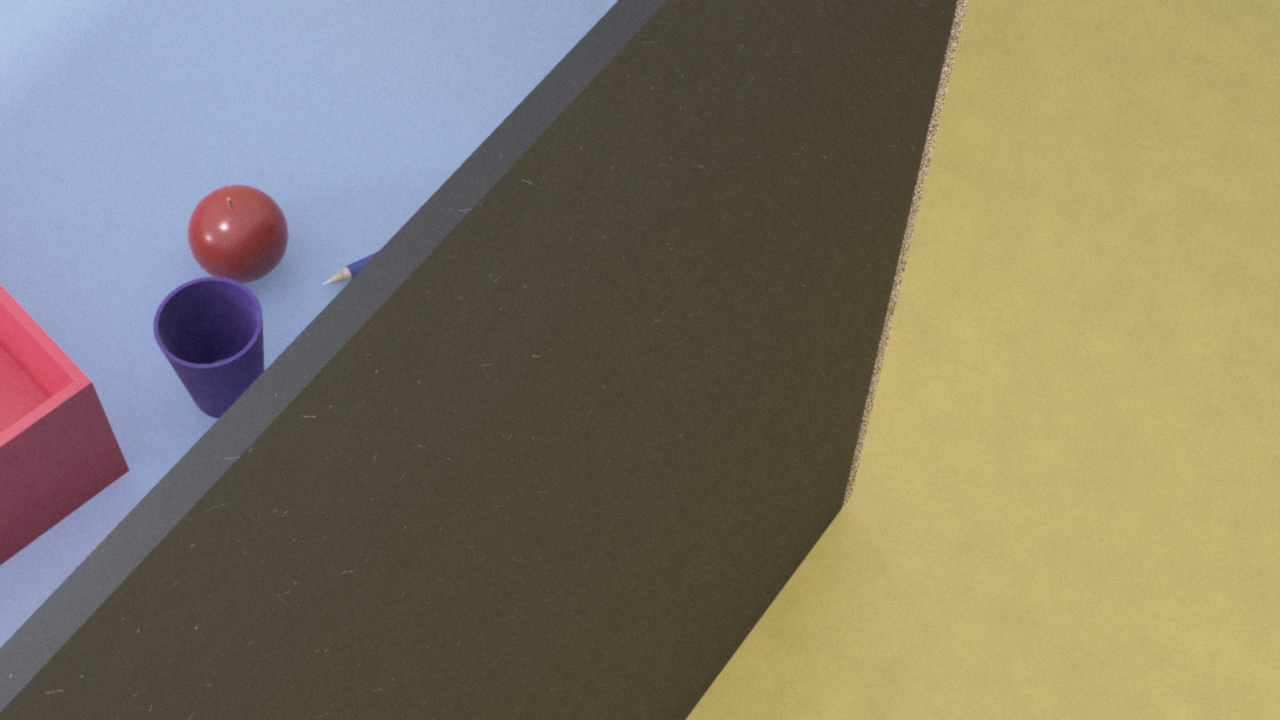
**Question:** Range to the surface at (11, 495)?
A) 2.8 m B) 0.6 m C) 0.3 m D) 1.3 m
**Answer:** D) 1.3 m

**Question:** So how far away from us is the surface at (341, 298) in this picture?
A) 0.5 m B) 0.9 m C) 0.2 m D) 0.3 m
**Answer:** B) 0.9 m

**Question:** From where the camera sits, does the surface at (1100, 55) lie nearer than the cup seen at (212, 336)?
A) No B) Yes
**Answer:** A) No

